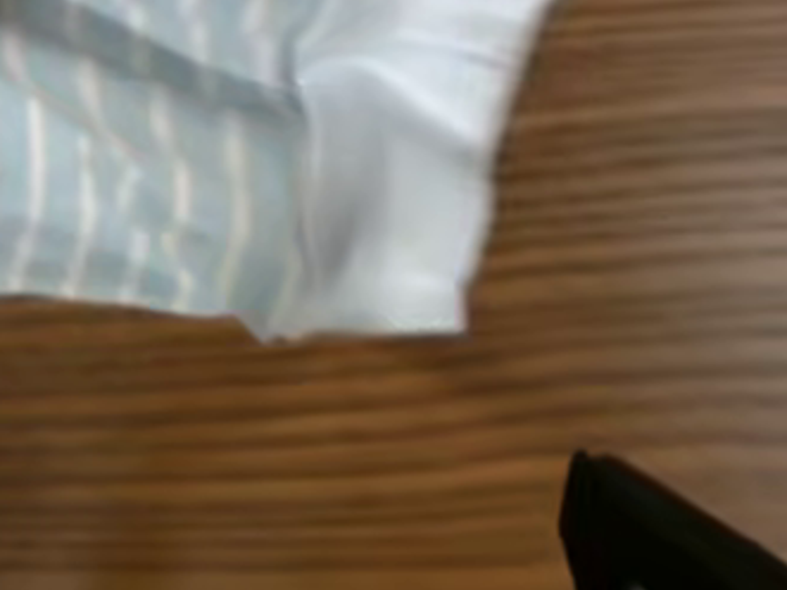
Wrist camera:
Aligning the TCP with the cloth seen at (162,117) requires a shift to the left.
Along its own axes, the gripper should go toward the white cuff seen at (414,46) by 2 cm right and 4 cm up.
The fingertips would come level with the cloth after a forward move of 5 cm.
To be level with the white cuff, the gripper must still advance 5 cm.
